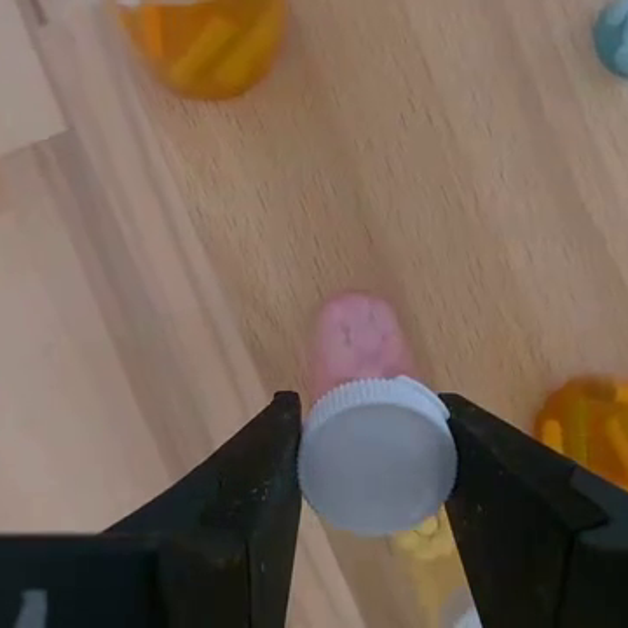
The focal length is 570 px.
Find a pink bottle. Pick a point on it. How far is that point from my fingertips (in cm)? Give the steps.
Where the fingertips would meet: pixel (378, 412), depth: about 10.9 cm
Pink bottle: pixel (353, 337), depth: about 14.5 cm
Forward = object depth - fingertip depth = 14.5 - 10.9 = 3.6 cm
Right of the fingertips: about -0.3 cm
Down from the fingertips: about -1.3 cm
Total distance = sqrt(forward^2 + right^2 + down^2) = sqrt(3.6^2 + (-0.3)^2 + (-1.3)^2) = 3.8 cm
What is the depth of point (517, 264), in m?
0.15
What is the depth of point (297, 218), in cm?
14.9
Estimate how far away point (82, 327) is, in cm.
28.9
